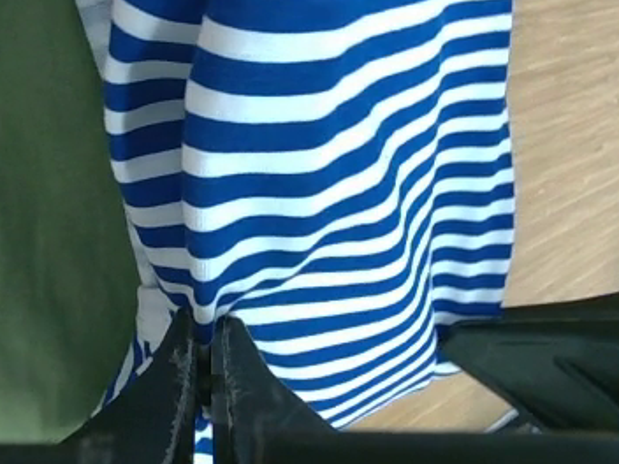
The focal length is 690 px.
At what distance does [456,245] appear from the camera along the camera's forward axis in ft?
0.754

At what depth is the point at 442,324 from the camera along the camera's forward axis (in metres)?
0.241

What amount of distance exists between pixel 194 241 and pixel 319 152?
35mm

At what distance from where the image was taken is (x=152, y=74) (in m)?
0.131

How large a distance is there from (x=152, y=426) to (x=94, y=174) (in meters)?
0.132

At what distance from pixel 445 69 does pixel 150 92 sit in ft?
0.307

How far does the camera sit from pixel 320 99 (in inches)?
5.65

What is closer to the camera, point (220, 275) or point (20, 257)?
point (220, 275)

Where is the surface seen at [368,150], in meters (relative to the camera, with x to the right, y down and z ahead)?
(0.013, -0.019, 0.166)

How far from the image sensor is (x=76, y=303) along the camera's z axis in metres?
0.204

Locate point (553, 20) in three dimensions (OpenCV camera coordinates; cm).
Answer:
(12.7, -11.2, 38.1)

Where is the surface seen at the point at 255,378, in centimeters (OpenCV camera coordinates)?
(-0.8, 2.1, 10.0)

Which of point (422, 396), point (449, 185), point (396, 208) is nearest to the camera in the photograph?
point (396, 208)

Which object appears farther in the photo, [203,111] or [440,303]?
[440,303]

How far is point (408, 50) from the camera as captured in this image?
0.544ft

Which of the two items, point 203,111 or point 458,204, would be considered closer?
point 203,111

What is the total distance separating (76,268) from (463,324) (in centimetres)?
12.7

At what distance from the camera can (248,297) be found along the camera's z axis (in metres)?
0.155

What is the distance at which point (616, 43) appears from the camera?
445mm

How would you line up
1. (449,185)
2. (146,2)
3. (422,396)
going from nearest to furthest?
(146,2) → (449,185) → (422,396)

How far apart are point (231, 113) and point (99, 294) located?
0.101m

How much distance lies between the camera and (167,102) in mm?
135

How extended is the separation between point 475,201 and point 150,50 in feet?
0.425
